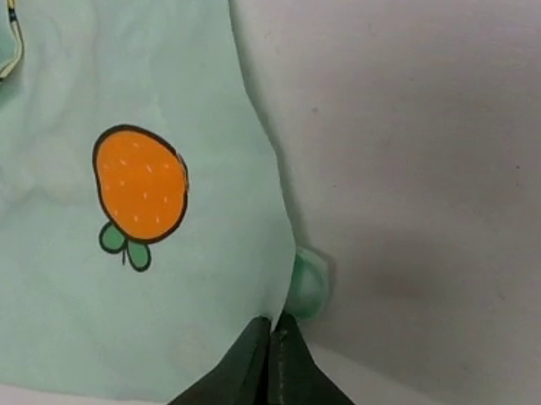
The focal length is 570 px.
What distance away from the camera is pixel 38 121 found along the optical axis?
171 mm

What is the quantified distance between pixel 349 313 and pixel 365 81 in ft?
0.179

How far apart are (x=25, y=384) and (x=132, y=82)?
0.423 feet

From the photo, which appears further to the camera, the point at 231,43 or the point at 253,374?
the point at 231,43

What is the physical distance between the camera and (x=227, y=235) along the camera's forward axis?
0.146 m

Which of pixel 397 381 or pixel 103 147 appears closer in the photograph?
pixel 397 381

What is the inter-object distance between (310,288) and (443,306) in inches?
1.27

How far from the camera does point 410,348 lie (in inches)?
5.14

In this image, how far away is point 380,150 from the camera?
0.403ft

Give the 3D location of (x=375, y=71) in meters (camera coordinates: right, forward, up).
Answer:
(0.022, 0.119, 0.027)

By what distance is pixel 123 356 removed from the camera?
17.9 cm

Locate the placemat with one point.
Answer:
(90, 78)

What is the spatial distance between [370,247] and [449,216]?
0.020m

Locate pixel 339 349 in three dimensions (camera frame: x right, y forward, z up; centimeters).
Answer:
(1.8, 14.1, -3.7)

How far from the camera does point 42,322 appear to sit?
0.636ft

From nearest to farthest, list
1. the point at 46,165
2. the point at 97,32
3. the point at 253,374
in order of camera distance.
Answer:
the point at 253,374 → the point at 97,32 → the point at 46,165

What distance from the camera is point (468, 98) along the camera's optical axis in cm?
11.1

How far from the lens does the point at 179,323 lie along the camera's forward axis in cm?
16.3
